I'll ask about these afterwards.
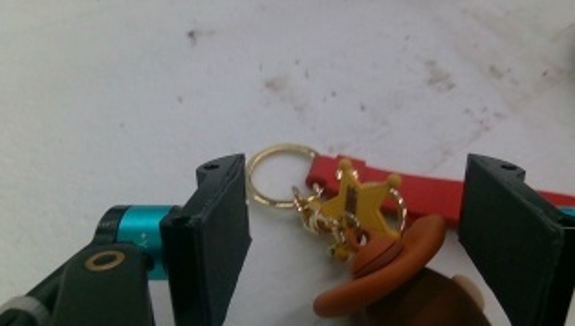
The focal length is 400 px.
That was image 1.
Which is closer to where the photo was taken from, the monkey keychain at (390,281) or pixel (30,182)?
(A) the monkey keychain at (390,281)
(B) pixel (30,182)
A

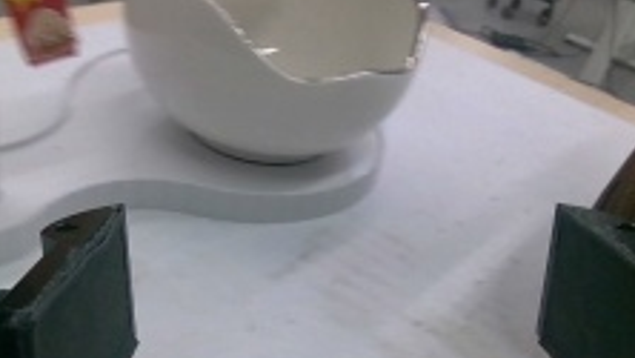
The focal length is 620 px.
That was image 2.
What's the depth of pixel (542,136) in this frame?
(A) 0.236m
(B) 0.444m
B

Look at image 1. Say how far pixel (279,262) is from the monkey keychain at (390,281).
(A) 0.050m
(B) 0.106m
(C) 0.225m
A

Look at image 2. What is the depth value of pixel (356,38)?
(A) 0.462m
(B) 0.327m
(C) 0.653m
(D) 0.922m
B

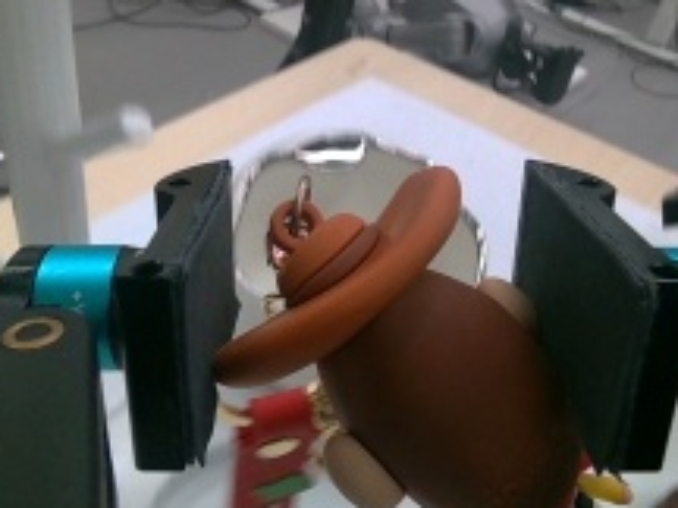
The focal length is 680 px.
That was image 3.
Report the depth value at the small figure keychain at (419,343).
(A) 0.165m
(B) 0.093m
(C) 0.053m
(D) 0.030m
B

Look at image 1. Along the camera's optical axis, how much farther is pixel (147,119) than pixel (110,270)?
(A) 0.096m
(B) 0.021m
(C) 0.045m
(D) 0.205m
A

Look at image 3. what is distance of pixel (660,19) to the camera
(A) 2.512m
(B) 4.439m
A

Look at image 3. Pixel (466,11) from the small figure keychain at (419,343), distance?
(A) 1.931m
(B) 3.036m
A

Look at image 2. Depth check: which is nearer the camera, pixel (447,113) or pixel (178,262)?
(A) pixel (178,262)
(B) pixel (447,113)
A

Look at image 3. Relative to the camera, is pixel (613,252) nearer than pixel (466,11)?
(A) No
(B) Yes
B

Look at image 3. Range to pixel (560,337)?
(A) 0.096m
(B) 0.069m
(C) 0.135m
A

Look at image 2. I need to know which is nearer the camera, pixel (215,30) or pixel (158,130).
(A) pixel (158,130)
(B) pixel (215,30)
B

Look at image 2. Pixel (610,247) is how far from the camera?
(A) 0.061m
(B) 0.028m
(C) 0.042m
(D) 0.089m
D

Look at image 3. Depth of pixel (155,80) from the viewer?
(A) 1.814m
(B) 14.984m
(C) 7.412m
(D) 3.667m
A

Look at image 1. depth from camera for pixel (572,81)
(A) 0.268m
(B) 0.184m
B

